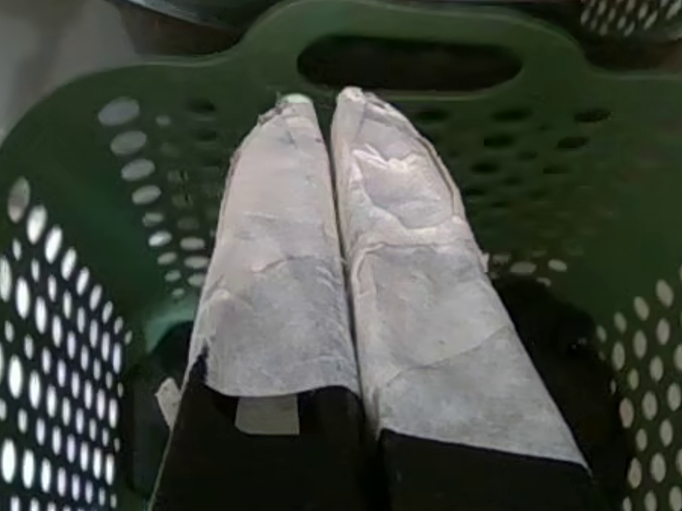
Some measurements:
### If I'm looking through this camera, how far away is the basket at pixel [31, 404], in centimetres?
Roughly 48.1 cm.

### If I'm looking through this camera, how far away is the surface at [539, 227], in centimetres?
Roughly 62.7 cm.

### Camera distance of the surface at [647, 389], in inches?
Roughly 25.1 in.

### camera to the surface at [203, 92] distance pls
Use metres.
Roughly 0.474 m.

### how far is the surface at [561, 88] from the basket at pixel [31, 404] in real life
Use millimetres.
Roughly 294 mm.

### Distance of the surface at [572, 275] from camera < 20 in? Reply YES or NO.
NO.

